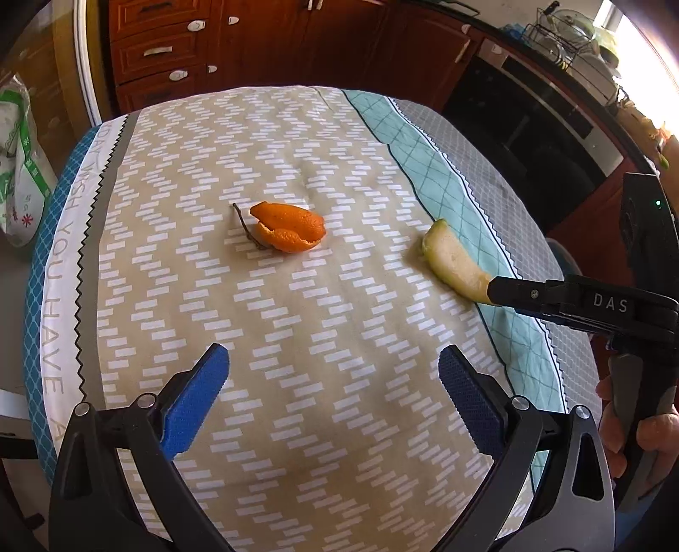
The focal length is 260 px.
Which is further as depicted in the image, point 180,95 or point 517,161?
point 180,95

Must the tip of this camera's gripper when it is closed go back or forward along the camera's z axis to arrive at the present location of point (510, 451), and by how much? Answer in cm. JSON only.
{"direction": "back", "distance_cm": 8.7}

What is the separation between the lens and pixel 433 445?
0.133 m

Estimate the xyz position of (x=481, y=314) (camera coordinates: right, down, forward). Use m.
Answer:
(0.126, 0.032, 0.192)

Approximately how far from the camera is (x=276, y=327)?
0.149 metres

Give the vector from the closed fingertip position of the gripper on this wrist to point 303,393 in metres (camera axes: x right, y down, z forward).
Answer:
(-0.016, 0.030, 0.004)

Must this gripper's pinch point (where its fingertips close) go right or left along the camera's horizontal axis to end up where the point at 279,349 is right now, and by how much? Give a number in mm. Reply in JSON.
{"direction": "left", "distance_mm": 30}

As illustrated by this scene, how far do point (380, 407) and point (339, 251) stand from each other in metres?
0.109

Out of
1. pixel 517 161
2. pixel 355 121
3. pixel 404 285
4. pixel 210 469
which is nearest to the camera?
pixel 210 469

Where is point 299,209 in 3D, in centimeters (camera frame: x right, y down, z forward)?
(-2.1, -4.3, 16.7)

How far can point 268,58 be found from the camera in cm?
81.5

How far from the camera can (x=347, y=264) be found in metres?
0.181

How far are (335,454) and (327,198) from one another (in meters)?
0.182

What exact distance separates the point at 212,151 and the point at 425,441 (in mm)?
284

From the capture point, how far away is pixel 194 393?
76 millimetres

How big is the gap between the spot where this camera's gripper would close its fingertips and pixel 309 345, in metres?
0.022

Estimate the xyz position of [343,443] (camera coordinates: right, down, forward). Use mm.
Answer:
(6, 94, 125)

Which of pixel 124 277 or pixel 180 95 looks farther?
pixel 180 95

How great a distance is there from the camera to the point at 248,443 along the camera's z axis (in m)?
0.114

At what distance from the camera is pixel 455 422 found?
0.469ft

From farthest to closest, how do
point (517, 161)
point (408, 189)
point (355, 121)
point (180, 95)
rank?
1. point (180, 95)
2. point (517, 161)
3. point (355, 121)
4. point (408, 189)

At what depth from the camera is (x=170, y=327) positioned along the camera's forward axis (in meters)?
0.131

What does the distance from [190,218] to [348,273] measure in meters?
0.121

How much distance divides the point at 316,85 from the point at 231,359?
1.335 m

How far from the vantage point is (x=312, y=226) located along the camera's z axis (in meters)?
0.166

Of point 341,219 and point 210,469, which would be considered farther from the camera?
point 341,219

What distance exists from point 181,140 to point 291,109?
5.18 inches
